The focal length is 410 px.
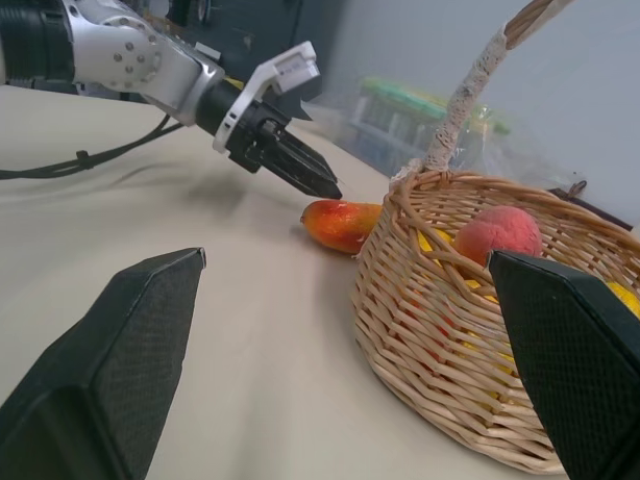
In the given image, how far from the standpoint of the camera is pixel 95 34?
279 millimetres

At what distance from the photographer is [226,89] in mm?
353

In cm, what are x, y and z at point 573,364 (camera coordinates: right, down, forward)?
(4.2, 2.1, 6.9)

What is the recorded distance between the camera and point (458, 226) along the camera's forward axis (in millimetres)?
365

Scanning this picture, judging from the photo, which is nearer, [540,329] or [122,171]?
[540,329]

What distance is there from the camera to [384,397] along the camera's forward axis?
0.820ft

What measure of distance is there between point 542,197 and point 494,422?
0.677 ft

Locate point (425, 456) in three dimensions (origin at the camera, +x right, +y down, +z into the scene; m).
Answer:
(0.057, 0.116, 0.220)

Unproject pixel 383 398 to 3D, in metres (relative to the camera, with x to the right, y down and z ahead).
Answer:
(0.038, 0.096, 0.249)

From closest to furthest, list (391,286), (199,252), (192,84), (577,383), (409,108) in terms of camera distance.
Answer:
(577,383)
(199,252)
(391,286)
(192,84)
(409,108)

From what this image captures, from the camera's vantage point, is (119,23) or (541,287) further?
(119,23)

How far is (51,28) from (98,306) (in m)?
0.284

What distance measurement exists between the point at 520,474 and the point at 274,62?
1.138 ft

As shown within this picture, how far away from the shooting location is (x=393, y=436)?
22.6 cm

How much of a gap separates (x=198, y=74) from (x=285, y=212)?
0.156 metres

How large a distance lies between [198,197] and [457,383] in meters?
0.296

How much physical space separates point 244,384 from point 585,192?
2.427 feet

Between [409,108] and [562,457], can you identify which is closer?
[562,457]

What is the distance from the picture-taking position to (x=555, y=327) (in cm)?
7.4

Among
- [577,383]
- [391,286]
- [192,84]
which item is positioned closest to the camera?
[577,383]

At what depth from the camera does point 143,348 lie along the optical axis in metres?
0.066

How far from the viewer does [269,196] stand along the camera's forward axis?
457 millimetres

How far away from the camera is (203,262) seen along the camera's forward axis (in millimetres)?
102
